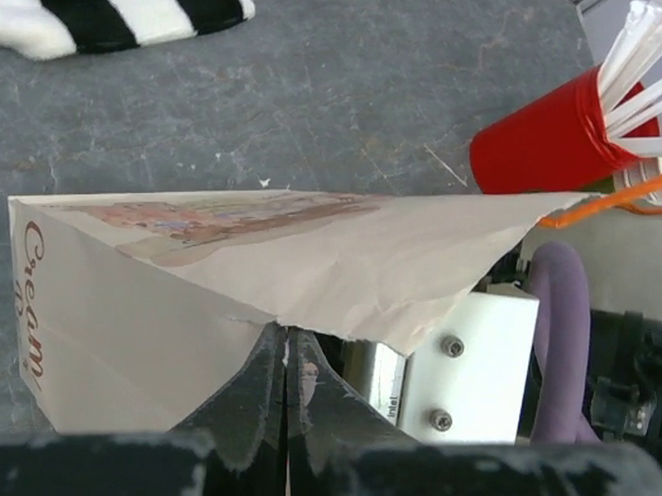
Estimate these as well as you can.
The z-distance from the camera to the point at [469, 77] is 26.9 inches.
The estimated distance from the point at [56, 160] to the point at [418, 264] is 13.0 inches.
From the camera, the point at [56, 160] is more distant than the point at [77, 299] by 6.8 inches.
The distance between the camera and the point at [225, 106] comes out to 18.7 inches.
